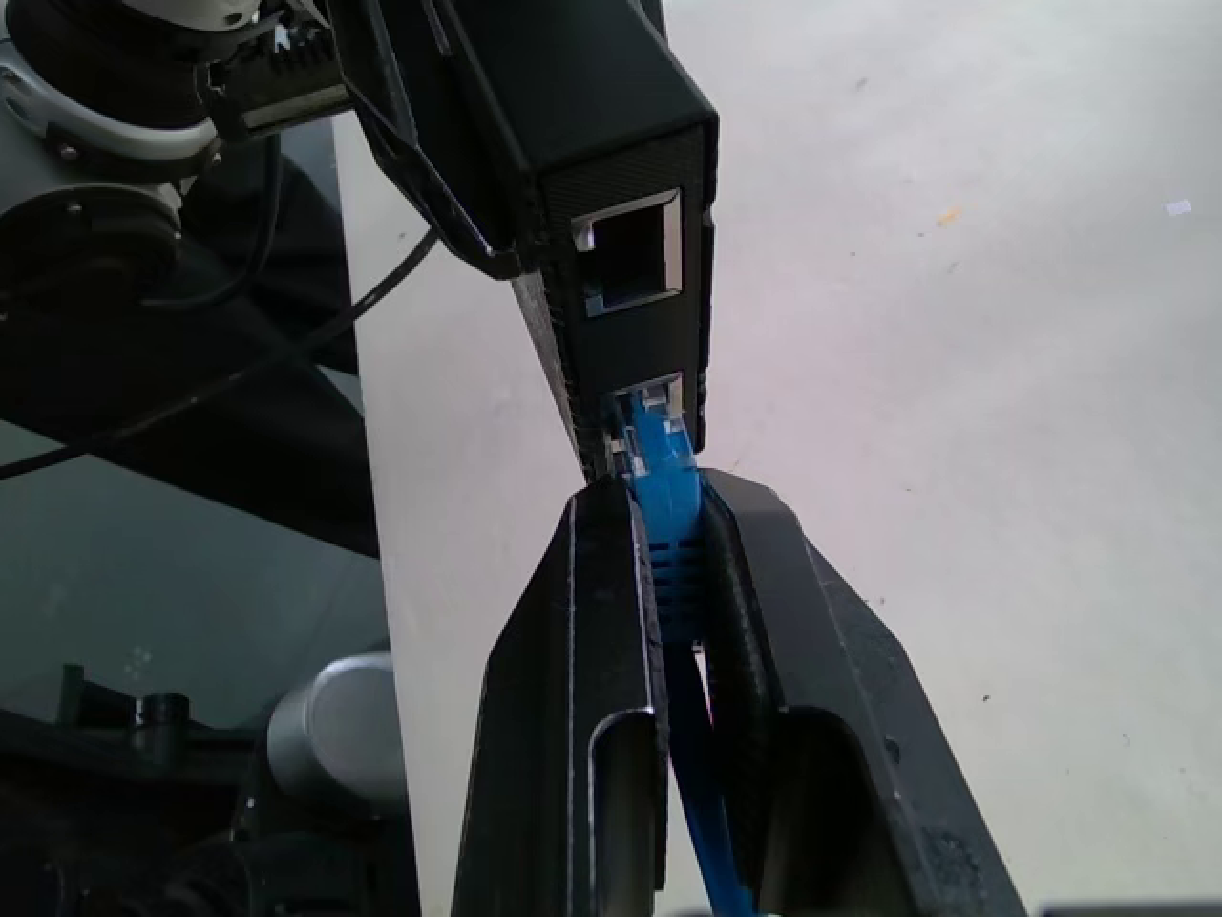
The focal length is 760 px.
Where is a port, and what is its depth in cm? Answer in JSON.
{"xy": [631, 243], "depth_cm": 8.1}
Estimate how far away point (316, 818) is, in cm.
38.2
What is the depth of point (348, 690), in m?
0.40
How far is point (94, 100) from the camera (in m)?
0.20
